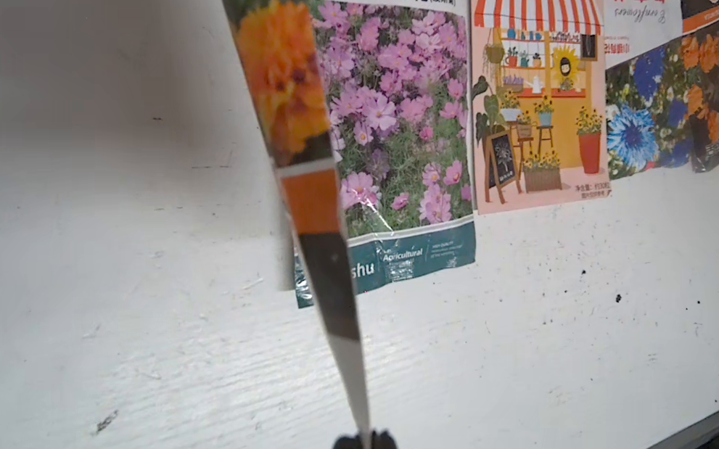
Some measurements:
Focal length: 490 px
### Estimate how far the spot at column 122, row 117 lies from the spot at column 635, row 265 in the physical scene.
Approximately 34.6 cm

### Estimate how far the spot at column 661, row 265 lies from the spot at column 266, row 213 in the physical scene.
Approximately 31.6 cm

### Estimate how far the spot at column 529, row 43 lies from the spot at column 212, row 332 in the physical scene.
Approximately 23.1 cm

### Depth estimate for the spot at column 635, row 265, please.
Approximately 35.9 cm

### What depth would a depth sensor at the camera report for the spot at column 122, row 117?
Approximately 18.7 cm

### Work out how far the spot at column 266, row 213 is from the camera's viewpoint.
Approximately 21.9 cm

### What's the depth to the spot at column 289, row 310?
Approximately 23.1 cm

